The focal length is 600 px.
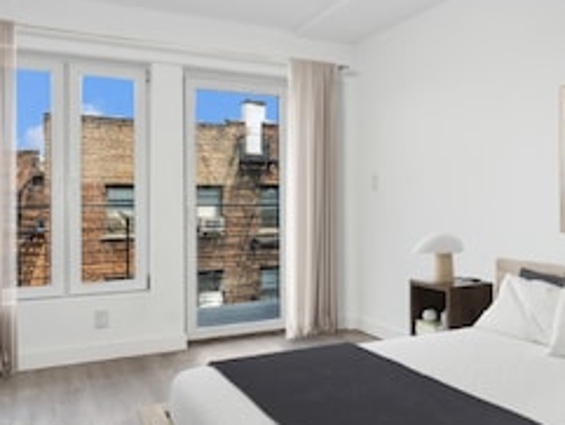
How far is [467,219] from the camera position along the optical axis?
14.0 feet

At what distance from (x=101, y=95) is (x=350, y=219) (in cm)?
239

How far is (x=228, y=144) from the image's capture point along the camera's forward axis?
19.5 ft

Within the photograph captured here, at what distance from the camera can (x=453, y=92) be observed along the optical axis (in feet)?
14.5

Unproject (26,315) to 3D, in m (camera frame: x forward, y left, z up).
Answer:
(5.33, 1.82, -0.79)

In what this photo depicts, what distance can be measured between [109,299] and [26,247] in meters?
0.71

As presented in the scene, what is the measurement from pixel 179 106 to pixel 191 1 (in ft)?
3.02

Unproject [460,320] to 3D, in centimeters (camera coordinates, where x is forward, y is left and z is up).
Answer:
(384, -119, -71)

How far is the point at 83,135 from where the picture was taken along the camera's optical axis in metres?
5.52

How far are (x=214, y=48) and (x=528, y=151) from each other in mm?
2991

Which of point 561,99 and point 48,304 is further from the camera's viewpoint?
point 48,304

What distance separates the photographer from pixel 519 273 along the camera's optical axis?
3625 mm

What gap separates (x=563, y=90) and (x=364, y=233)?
2.84m

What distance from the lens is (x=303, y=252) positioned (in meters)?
5.71

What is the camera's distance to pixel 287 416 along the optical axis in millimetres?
2238

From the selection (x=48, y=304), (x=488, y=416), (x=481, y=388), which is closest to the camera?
(x=488, y=416)

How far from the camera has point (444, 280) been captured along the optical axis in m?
4.00

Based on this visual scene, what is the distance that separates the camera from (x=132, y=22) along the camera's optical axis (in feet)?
17.5

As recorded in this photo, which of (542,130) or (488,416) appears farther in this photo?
(542,130)

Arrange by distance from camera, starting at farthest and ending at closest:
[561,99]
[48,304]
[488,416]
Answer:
[48,304]
[561,99]
[488,416]

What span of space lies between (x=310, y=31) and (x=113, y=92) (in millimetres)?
1734

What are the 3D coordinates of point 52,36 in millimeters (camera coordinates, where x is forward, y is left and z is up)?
(5235, 1626, 1347)
